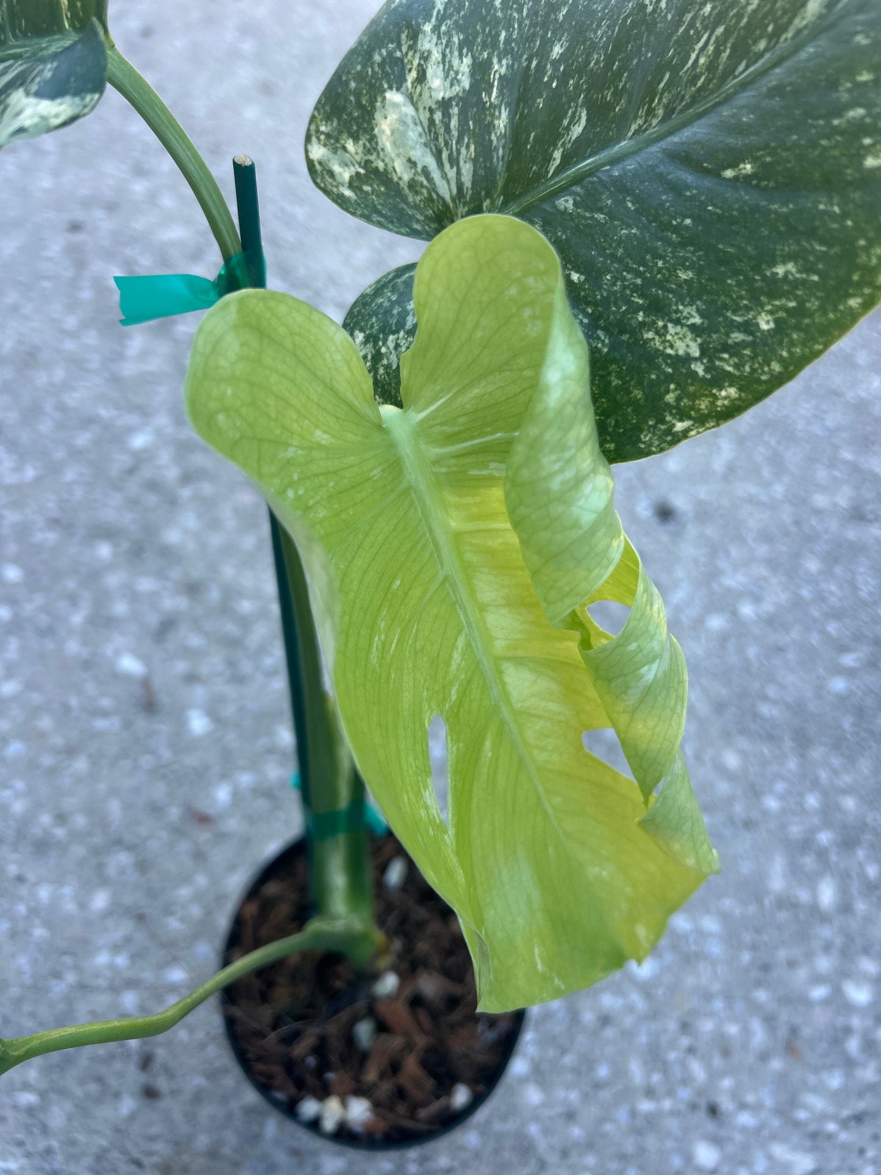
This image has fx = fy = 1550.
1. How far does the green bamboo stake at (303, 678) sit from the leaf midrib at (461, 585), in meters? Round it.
Straight line: 0.13 meters.
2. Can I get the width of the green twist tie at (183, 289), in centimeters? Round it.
Looks like 1 centimeter.
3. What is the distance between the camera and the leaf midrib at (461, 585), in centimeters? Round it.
It's about 41 centimeters away.
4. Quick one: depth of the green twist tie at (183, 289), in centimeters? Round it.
43 centimeters from the camera.
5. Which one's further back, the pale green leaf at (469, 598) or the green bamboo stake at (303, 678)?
The green bamboo stake is deeper.
